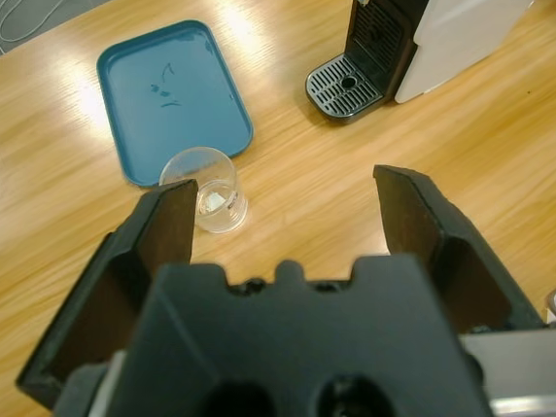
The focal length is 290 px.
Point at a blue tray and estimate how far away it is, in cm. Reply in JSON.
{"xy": [172, 98], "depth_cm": 39.8}
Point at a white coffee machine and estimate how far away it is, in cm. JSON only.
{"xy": [434, 11], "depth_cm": 24.4}
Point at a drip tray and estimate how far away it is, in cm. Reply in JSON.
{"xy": [338, 86], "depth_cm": 36.5}
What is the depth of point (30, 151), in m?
0.381
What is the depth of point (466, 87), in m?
0.386
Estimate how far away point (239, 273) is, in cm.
32.2
